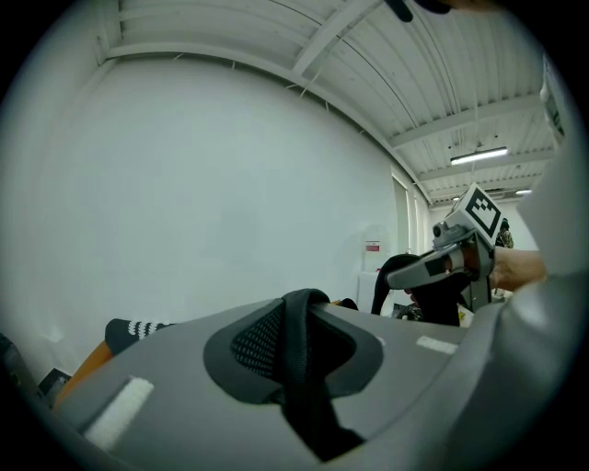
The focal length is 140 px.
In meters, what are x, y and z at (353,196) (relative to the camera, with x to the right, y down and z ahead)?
(0.691, -0.432, 1.491)

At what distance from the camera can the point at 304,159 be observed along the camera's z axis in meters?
1.148

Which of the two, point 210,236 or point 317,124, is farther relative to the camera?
point 317,124

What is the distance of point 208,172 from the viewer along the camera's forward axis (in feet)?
2.473

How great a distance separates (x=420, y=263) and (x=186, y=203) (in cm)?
97.2

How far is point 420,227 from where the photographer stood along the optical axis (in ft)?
12.015

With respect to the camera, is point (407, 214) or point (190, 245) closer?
point (190, 245)

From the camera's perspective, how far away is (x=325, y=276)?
1184mm

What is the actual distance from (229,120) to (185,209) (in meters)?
0.744

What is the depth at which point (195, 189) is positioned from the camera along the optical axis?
2.340 ft

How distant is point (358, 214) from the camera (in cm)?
151.4

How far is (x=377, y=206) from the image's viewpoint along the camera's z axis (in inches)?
70.99

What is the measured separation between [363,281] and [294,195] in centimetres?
114.2

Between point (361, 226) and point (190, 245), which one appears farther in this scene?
point (361, 226)

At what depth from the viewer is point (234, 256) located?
32.10 inches

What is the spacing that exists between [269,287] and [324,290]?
20.86 inches

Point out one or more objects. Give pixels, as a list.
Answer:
- black mesh-backed strap [296,339]

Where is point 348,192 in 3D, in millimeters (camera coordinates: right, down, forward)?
(604, -456, 1441)
